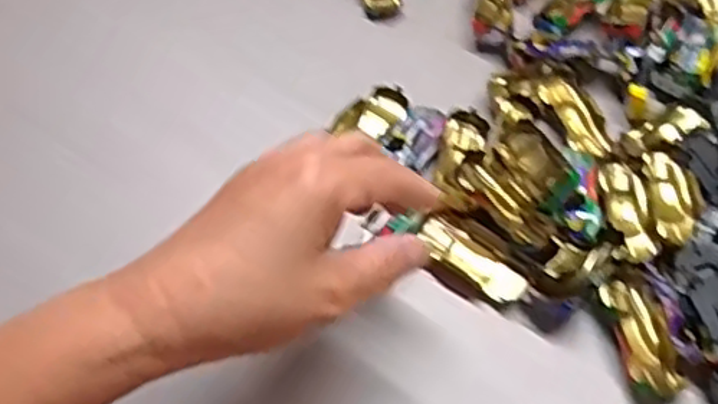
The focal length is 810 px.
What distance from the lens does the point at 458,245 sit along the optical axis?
1.456 ft

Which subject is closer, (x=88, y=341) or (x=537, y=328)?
(x=88, y=341)

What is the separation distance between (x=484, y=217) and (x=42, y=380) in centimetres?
24.6

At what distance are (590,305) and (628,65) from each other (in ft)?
0.564

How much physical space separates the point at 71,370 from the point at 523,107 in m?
0.315

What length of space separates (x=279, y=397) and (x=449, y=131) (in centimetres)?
17.8

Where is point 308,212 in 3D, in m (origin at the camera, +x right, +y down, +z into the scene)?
(-0.018, 0.003, 0.310)

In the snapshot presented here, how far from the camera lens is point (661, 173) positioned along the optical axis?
47.4 centimetres

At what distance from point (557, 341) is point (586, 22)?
25.3 centimetres

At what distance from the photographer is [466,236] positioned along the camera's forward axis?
0.446 meters

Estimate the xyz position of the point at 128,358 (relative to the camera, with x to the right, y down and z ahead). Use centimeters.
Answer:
(-7.7, 5.1, 28.6)

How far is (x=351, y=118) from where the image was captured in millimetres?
496

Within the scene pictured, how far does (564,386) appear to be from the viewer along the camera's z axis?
40.5 cm

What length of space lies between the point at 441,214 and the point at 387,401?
0.102 meters

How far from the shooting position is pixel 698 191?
0.462 m

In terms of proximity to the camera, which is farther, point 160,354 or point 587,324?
point 587,324

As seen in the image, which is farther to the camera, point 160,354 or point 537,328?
point 537,328

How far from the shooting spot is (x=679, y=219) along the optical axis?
45.6 cm

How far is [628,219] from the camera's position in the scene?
45.8 centimetres

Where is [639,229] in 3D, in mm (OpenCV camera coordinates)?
(160, 15, 454)

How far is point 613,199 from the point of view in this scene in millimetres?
464
